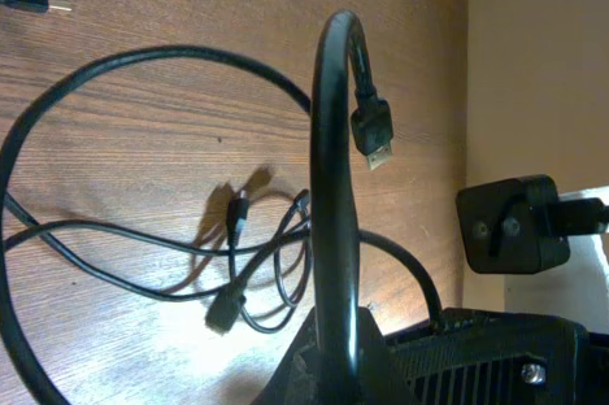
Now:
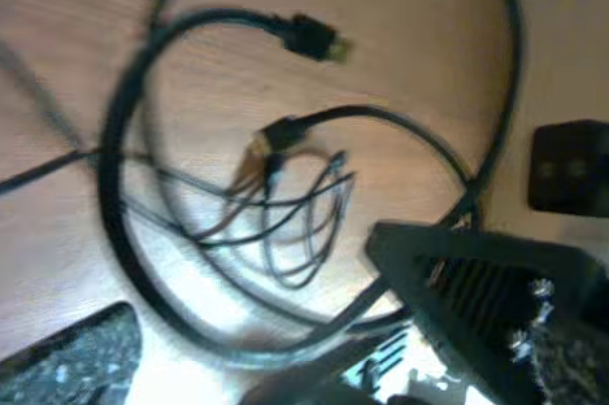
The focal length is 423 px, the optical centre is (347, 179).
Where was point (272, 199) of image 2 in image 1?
[239, 246]
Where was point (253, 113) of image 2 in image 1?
[209, 165]
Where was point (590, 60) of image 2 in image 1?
[540, 71]
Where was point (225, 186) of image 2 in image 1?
[189, 239]
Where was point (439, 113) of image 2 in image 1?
[401, 139]
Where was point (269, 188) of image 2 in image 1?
[235, 236]
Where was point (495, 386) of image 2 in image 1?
moved
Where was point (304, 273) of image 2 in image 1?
[281, 314]
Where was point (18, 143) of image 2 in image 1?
out of view
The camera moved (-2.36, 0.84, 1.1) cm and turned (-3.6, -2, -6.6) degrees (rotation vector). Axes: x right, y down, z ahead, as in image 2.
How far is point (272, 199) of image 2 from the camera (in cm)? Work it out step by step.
Match in image 1: (239, 246)
Lens distortion: small
Corrected for the turn = (239, 246) rotated by (3.6, 2, 6.6) degrees = (250, 207)
Parallax in x = 250 - 272 = -22 px
Pixels from centre = 250 - 347 = -97 px
Depth = (focal length * move right - pixels from centre * move ahead) / parallax = (423 * (-2.36) - (-97) * 1.1) / (-22) = (-998.28 - (-106.7)) / (-22) = -891.58 / (-22) = 40.5 cm
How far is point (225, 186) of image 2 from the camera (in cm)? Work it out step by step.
Match in image 1: (189, 239)
Lens distortion: small
Corrected for the turn = (189, 239) rotated by (3.6, 2, 6.6) degrees = (202, 194)
Parallax in x = 202 - 225 = -23 px
Pixels from centre = 202 - 347 = -145 px
Depth = (focal length * move right - pixels from centre * move ahead) / parallax = (423 * (-2.36) - (-145) * 1.1) / (-23) = (-998.28 - (-159.5)) / (-23) = -838.78 / (-23) = 36.5 cm
